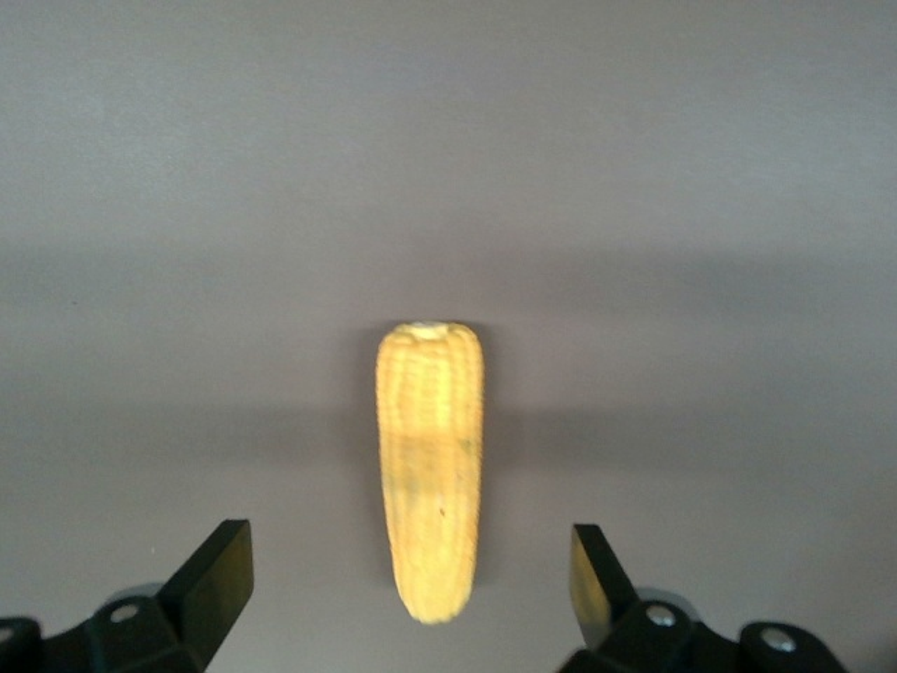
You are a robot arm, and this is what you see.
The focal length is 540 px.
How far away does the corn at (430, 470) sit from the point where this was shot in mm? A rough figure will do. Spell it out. two hundred forty-seven millimetres
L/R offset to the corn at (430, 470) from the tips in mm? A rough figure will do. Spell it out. right: two millimetres
